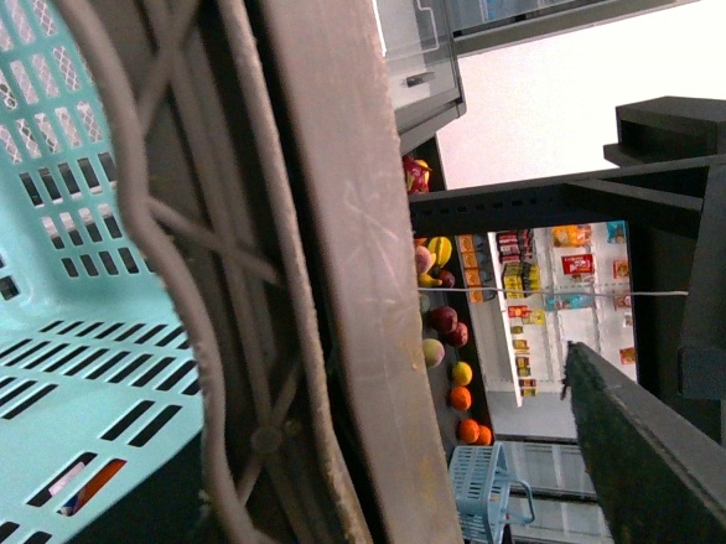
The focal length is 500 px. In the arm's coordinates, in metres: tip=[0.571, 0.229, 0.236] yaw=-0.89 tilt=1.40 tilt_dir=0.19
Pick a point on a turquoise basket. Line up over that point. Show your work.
Turquoise basket: pixel (76, 260)
Going straight down, the gripper lands at: (439, 355)
Error right in the picture ≈ 0.091 m (as if seen from straight overhead; perspective puts the point's pixel left of the landing spot)
Error up in the picture ≈ 0.112 m
Picture right, in the arm's axes = (cos(yaw), sin(yaw)) = (cos(-0.89), sin(-0.89)) = (0.629, -0.777)
Picture up, in the arm's axes = (-sin(yaw), cos(yaw)) = (0.777, 0.629)
Move = error right · picture right + error up · picture up = 0.091 · (0.629, -0.777) + 0.112 · (0.777, 0.629) = (0.144, 0.000) m
Target = tip + move = (0.571, 0.229) + (0.144, 0.000) = (0.715, 0.229) m
Length of the move = √(0.144² + 0.000²) = 0.144 m
Lined up to begin with (within 0.02 m)? 0.144 ≥ 0.02, so no
